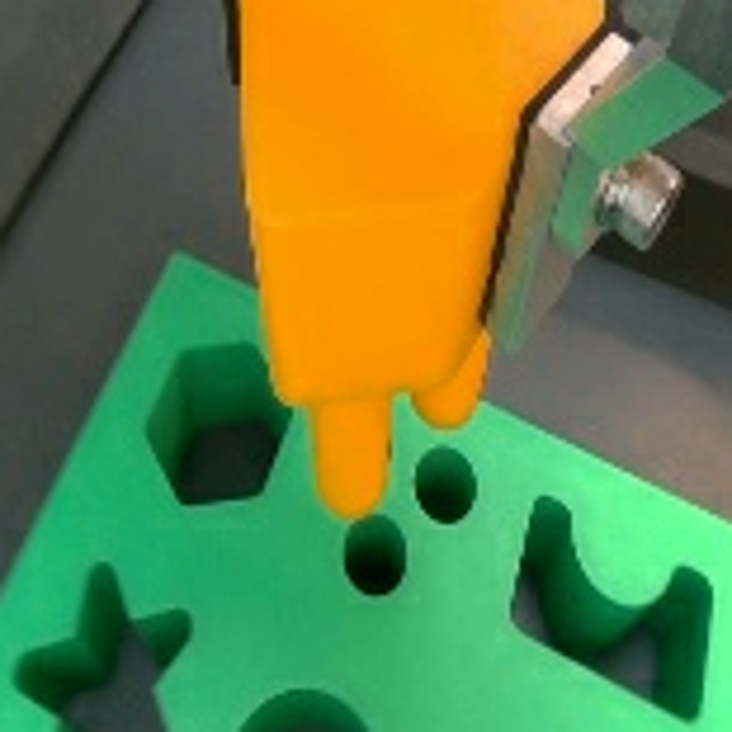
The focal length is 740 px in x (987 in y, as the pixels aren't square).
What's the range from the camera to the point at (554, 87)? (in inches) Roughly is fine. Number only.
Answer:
4
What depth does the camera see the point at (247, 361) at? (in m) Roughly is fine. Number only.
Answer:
0.29
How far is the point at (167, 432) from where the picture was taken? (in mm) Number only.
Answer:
289
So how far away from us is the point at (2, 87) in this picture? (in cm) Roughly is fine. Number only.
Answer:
35
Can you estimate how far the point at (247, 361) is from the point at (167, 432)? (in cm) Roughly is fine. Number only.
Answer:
4
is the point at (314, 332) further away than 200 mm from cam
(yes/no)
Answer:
No.
